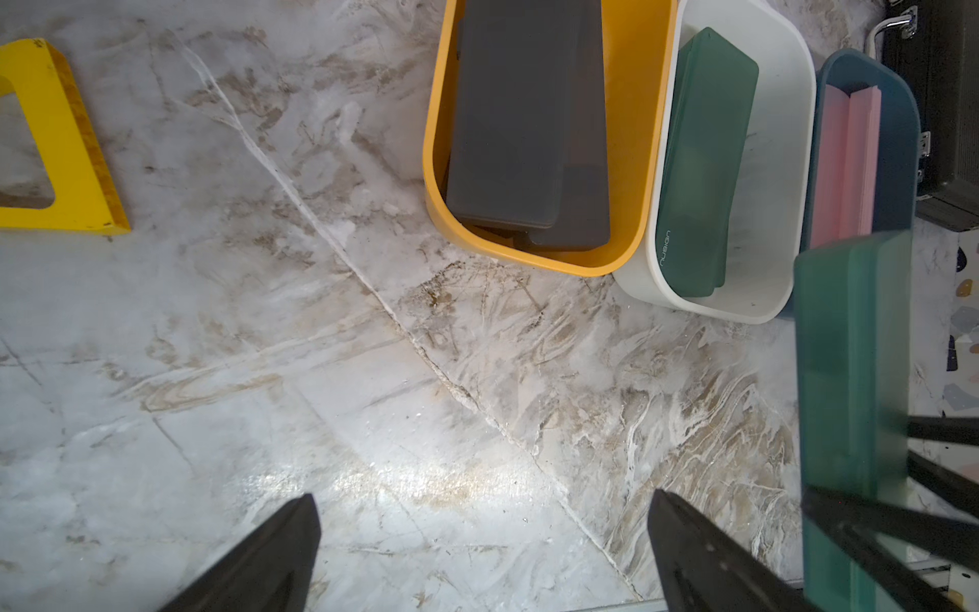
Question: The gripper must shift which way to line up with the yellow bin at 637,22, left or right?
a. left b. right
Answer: b

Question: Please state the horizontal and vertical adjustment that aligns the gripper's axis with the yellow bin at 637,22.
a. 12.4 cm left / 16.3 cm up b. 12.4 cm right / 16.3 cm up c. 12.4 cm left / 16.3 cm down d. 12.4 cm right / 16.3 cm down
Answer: b

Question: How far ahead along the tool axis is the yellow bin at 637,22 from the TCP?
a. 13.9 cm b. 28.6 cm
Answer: b

